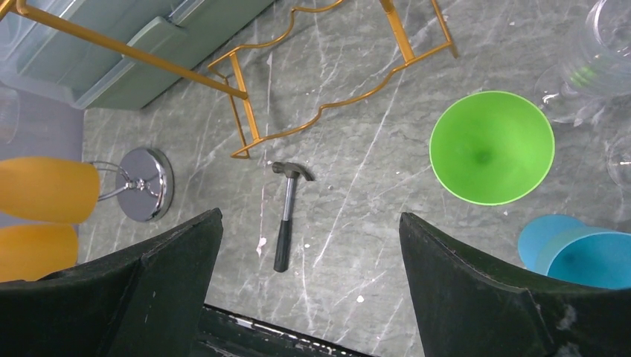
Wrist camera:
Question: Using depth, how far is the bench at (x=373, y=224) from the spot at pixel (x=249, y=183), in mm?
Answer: 214

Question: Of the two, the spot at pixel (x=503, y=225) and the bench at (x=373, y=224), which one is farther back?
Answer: bench at (x=373, y=224)

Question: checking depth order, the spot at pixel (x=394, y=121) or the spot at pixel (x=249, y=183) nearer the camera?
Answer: spot at pixel (x=394, y=121)

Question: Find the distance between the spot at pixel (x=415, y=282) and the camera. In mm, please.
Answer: 122

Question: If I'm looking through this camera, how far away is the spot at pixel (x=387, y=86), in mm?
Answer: 434

